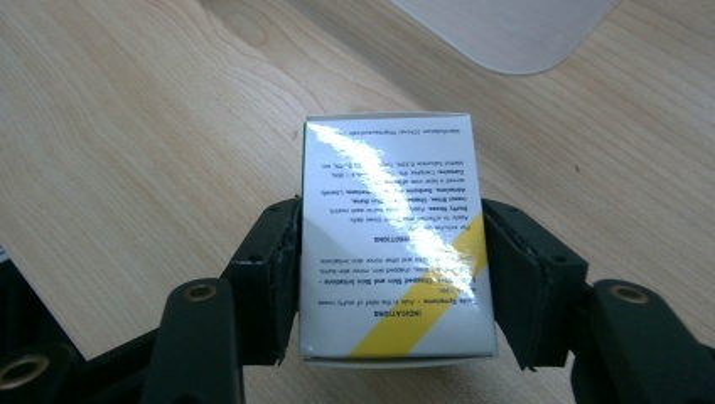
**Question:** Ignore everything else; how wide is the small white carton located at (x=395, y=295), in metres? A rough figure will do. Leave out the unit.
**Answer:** 0.04

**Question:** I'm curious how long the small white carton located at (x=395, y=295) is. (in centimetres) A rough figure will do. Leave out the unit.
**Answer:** 6

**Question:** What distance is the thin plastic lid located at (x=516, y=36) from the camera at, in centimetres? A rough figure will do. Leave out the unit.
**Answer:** 16

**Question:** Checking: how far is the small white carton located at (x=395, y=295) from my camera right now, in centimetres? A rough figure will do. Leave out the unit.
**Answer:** 8

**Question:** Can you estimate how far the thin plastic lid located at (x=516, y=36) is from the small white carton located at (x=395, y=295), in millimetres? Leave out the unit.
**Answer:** 133

